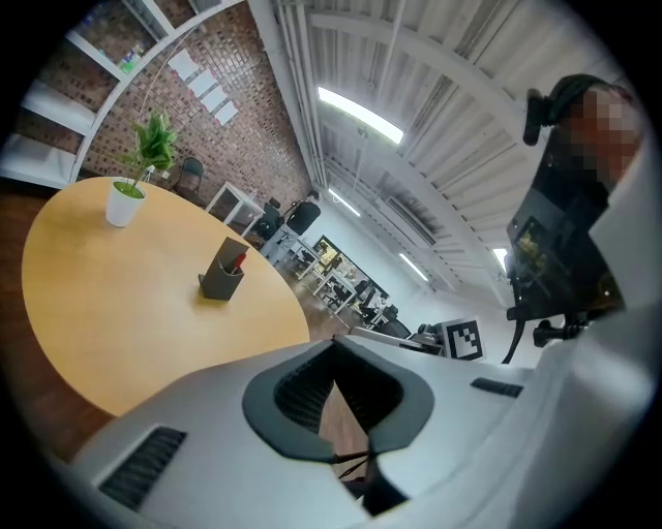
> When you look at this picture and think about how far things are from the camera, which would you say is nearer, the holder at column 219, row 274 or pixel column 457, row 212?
The holder at column 219, row 274
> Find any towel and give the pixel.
The camera can't see the towel from here.
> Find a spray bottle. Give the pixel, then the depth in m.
The camera can't see the spray bottle from here.
